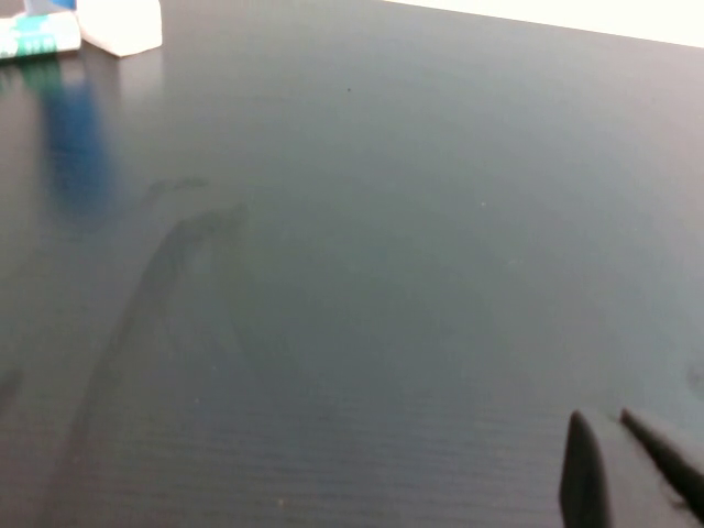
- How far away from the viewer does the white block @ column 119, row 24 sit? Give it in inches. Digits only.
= 13.7
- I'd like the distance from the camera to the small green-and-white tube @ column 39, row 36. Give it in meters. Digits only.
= 0.344
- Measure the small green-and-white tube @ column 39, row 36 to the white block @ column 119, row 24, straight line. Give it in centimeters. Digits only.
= 4.1
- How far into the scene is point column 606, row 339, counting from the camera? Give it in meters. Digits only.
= 0.225
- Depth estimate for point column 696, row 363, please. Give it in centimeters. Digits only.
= 22.2
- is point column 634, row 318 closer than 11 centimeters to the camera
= No.
